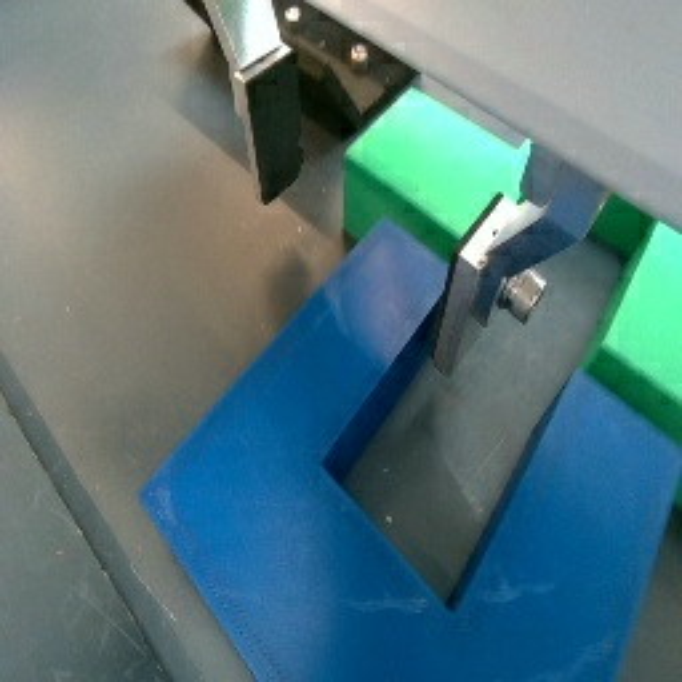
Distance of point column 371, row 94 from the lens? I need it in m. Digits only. 0.215
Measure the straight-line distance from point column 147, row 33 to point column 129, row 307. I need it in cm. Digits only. 16.7
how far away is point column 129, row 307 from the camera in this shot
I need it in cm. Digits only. 16.4
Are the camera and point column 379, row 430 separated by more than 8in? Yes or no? no
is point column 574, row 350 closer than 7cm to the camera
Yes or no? no
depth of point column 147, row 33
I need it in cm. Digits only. 25.7
